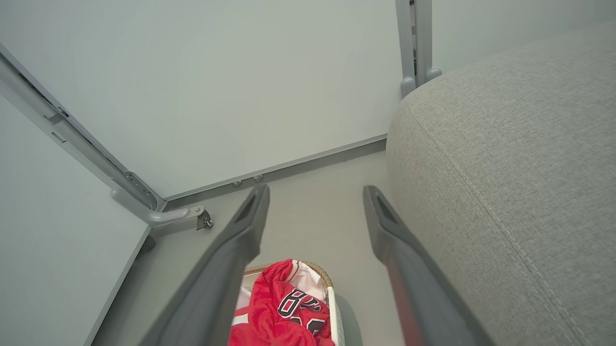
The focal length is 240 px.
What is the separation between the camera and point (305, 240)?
2.115 ft

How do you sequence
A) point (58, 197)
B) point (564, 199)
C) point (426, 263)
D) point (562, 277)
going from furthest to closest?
point (58, 197), point (564, 199), point (562, 277), point (426, 263)

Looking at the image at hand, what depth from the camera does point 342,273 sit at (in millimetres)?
545

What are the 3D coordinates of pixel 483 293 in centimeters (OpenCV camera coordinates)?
(15.3, 10.6, 20.1)

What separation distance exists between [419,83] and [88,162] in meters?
0.966

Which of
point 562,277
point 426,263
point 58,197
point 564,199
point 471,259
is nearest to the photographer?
point 426,263

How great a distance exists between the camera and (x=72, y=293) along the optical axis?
546mm

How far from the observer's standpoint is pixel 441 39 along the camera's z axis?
574 millimetres

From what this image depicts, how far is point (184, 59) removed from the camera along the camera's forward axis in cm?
58.7

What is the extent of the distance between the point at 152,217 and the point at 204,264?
87.6 centimetres

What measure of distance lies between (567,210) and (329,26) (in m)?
0.553

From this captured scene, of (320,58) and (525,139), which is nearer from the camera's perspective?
(525,139)

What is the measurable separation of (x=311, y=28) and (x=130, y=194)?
799mm

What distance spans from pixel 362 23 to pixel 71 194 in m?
0.860

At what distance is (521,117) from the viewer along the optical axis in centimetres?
24.1

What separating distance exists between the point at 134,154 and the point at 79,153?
0.147 meters

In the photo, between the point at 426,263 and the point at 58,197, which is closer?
the point at 426,263

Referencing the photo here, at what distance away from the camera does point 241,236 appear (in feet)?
0.266

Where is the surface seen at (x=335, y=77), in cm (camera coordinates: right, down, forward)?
(7.4, -25.3, 62.8)

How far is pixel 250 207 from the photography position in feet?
0.314

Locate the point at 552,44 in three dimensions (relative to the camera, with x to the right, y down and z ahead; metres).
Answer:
(0.343, -0.179, 0.311)

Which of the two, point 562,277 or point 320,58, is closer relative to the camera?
point 562,277

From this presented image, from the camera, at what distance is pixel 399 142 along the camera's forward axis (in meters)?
0.377
